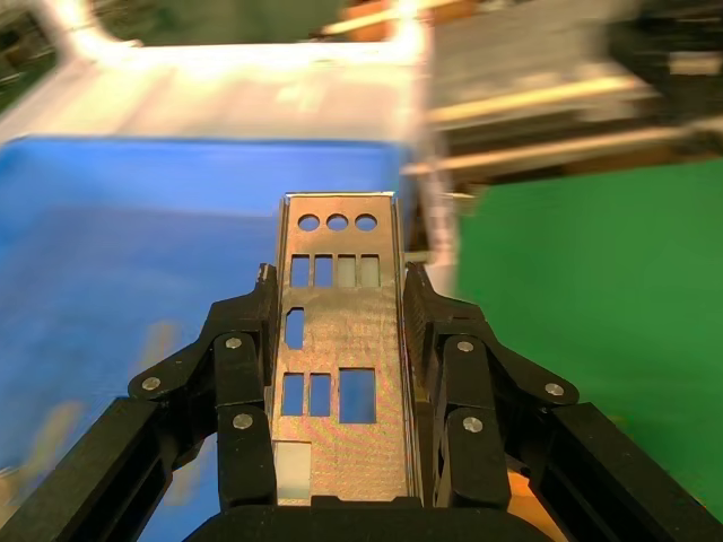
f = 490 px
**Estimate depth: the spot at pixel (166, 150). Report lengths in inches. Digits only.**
16.2

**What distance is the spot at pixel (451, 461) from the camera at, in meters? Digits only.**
0.087

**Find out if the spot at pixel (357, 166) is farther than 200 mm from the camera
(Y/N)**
Y

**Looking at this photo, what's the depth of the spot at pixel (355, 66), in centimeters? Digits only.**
60.8

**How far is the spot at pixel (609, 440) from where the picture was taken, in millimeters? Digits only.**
95

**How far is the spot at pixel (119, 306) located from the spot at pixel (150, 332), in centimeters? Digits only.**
4.5

